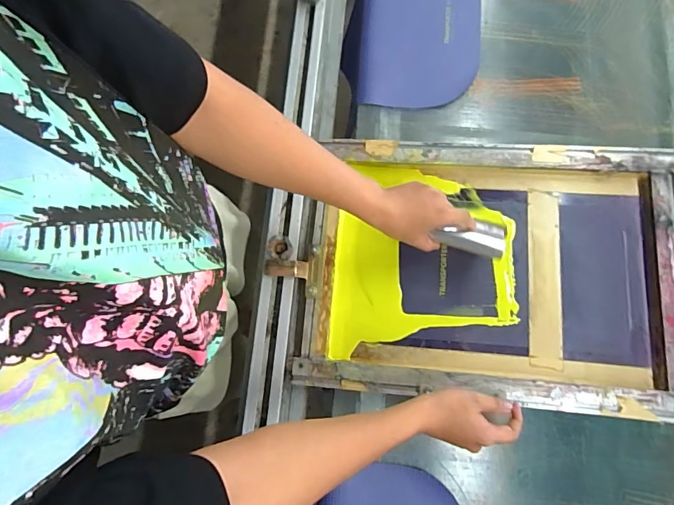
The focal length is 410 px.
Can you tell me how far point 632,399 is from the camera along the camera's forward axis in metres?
0.550

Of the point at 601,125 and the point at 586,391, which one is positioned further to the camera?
the point at 601,125

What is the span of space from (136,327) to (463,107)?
0.660m

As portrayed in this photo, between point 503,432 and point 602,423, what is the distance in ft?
0.805

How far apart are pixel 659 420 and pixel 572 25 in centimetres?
71.4

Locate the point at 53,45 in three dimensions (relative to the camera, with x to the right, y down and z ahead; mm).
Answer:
(-150, -110, 224)

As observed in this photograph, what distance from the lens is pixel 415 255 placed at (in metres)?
0.665

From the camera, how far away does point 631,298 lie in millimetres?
610

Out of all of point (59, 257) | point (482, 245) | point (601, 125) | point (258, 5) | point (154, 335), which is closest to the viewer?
point (59, 257)

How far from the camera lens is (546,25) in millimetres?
785

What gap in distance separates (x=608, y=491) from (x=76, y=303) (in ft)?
2.475

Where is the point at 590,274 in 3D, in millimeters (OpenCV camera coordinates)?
(400, 34, 632)

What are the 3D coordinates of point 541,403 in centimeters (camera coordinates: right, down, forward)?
(28.7, 21.1, 56.4)

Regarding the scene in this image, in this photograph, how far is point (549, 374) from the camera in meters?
0.591

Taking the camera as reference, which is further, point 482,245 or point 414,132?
point 414,132

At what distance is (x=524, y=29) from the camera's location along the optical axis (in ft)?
2.581

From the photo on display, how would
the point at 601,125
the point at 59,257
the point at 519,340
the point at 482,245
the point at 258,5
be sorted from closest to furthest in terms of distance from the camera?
the point at 59,257 → the point at 482,245 → the point at 519,340 → the point at 601,125 → the point at 258,5

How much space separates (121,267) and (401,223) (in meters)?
0.332

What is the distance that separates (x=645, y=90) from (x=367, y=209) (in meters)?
0.656

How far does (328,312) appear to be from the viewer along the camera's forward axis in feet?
2.082

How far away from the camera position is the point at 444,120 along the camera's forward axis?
0.743 m

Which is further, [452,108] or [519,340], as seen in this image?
[452,108]

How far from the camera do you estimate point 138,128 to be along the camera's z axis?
1.043 feet
